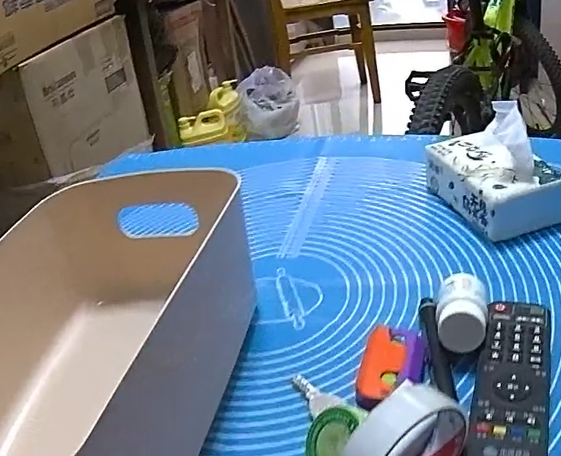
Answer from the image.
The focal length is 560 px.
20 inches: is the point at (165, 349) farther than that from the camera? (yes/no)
No

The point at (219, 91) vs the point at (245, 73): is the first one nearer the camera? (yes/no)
Yes

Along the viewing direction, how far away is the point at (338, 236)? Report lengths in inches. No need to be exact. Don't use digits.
Twenty-two inches

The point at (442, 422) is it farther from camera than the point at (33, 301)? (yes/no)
No

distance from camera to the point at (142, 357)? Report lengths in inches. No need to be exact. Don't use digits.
Eleven inches

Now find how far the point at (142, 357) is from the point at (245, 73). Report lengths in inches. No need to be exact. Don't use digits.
Eighty-two inches

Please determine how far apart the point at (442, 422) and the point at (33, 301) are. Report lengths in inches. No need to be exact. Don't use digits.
Fourteen inches

